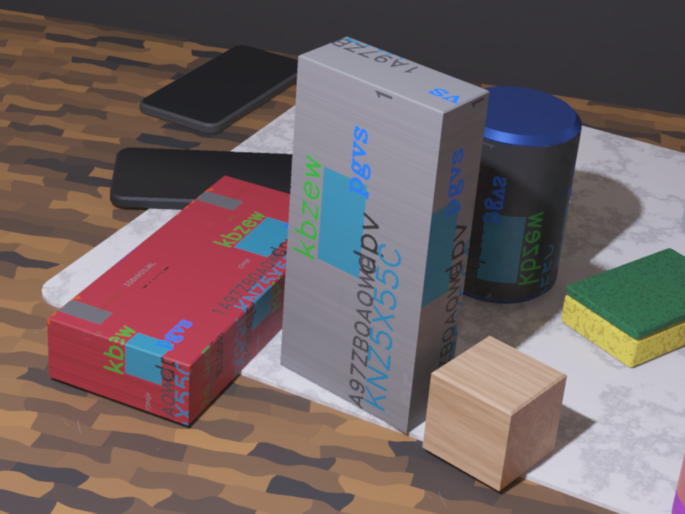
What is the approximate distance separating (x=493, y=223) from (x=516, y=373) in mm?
139

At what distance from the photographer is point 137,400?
761 millimetres

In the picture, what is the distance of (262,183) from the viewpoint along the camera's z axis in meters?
0.968

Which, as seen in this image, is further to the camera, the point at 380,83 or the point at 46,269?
the point at 46,269

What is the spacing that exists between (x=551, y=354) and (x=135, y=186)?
11.55 inches

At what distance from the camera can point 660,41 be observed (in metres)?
1.341

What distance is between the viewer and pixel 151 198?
942 mm

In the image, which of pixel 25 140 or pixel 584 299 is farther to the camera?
pixel 25 140

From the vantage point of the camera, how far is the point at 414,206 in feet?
2.300

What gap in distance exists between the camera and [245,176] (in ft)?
3.200

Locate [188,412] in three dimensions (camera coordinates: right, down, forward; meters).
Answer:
(-0.078, 0.078, 0.749)

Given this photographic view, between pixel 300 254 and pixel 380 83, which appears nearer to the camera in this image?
pixel 380 83

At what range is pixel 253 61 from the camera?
3.762 feet

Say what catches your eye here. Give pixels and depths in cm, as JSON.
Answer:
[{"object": "sponge", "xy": [631, 308], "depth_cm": 83.5}, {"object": "phone", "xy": [222, 89], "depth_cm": 109.7}]

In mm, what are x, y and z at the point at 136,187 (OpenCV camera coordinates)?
(-132, -45, 952)

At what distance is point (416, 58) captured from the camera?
1.402 meters

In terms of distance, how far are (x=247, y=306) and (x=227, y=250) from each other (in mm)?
59

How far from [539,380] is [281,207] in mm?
222
